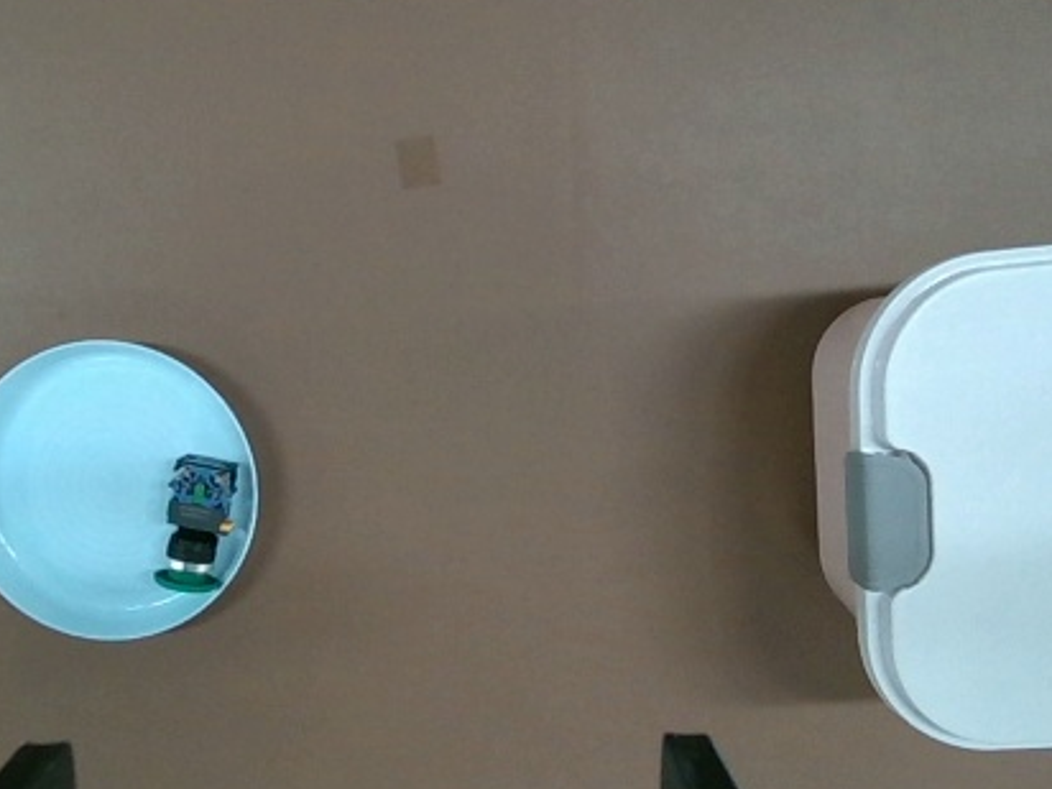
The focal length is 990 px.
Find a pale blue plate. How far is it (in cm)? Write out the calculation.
Pixel: (60, 499)
Edge pixels: (107, 340), (107, 639)
Size in pixels = 639 - 340 = 299 px
Physical size ≈ 18.4 cm
Distance from the camera = focal length · physical size / size in pixels = 990 · 18.4 / 299 = 60.9 cm
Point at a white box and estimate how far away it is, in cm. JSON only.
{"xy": [1043, 524], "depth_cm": 45.4}
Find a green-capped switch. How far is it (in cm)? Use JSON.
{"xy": [202, 509], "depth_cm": 58.5}
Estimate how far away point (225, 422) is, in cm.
60.3
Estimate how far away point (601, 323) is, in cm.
60.2
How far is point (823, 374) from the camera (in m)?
0.553
